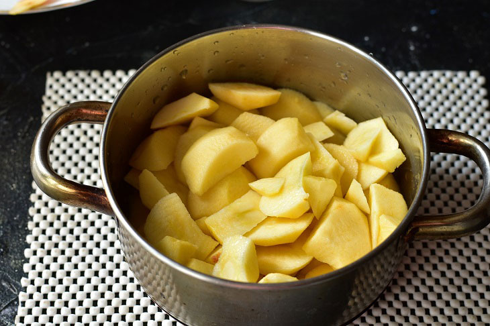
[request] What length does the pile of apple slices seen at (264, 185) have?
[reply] 7.1 inches
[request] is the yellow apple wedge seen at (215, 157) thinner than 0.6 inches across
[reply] No
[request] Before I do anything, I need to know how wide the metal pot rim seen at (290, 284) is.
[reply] 7.3 inches
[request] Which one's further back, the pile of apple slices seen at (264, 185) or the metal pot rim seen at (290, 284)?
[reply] The pile of apple slices
